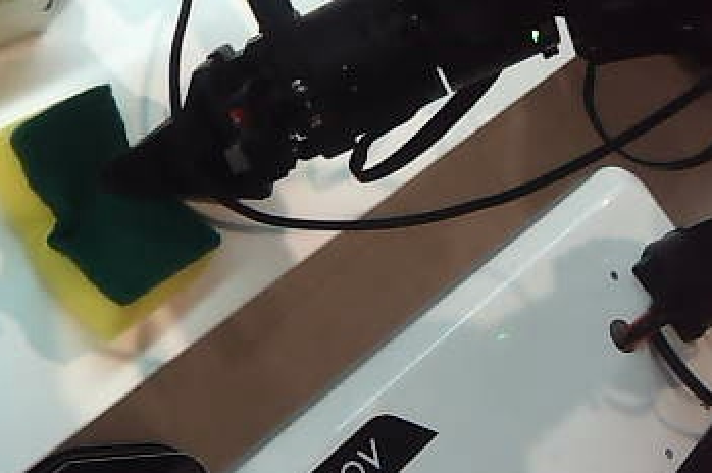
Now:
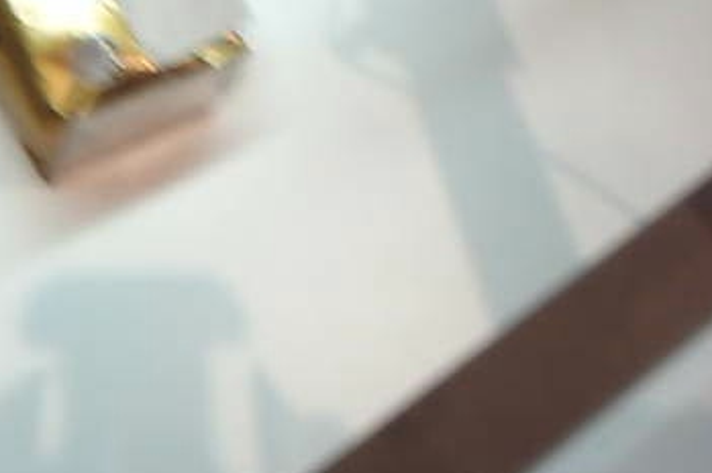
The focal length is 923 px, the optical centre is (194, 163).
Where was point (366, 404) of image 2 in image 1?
[195, 326]
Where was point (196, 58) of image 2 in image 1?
out of view
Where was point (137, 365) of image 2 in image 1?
out of view
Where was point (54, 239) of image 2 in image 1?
out of view
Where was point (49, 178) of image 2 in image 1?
out of view
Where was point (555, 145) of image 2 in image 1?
hidden
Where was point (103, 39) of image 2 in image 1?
out of view
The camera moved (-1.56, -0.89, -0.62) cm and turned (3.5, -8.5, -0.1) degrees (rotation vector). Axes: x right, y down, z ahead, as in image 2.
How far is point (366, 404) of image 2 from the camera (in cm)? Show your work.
Same point in image 1: (195, 326)
Lens distortion: small
With the camera's turn undone = (195, 326) rotated by (-3.5, 8.5, 0.1) degrees = (334, 387)
Parallax in x = 334 − 366 = -32 px
Pixels from centre = 334 − 194 = 140 px
Depth = (focal length × move right − pixels from centre × move ahead) / parallax = (923 × (-1.56) − 140 × (-0.62)) / (-32) = (-1439.88 − (-86.8)) / (-32) = -1353.08 / (-32) = 42.3 cm
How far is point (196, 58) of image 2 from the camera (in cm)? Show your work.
Same point in image 1: out of view, so can't triangulate
Estimated depth ≈ 41.0 cm
